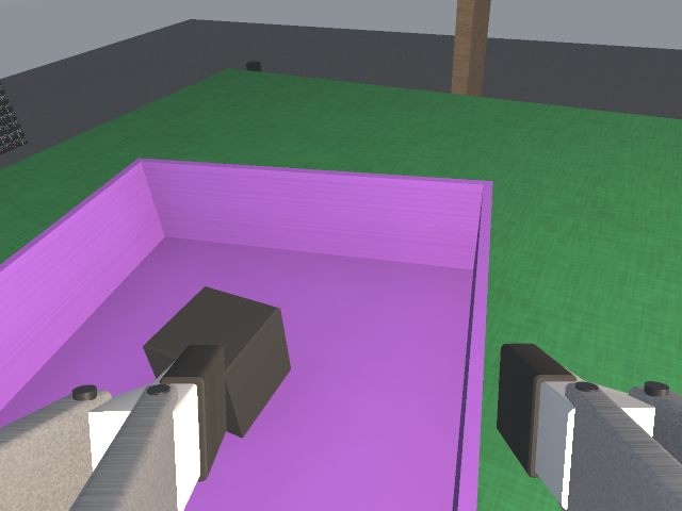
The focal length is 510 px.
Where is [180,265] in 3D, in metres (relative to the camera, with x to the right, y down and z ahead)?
(-0.110, 0.007, 0.346)

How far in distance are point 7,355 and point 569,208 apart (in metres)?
0.373

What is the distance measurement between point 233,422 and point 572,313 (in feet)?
0.644

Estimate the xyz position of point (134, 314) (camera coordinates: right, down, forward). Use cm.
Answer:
(-12.6, 3.6, 30.8)

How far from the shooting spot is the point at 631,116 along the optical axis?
0.511 metres

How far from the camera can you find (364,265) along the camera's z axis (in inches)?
13.12

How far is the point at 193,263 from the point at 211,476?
163 mm

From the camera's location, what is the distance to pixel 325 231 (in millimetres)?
335

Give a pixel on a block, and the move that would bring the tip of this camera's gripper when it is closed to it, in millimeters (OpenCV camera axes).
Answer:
(242, 343), offset (-49, 1, 79)

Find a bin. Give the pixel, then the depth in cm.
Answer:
(337, 295), 31.1 cm

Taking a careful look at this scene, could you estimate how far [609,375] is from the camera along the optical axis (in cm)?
25.3

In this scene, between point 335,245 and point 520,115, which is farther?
point 520,115

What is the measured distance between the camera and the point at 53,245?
27.7cm

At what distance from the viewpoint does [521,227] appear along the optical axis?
0.364 metres

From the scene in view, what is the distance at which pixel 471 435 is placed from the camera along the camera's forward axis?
0.521ft

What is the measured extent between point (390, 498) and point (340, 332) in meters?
0.098

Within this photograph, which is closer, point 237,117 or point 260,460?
point 260,460

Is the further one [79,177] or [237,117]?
[237,117]

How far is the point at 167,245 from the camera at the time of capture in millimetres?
367
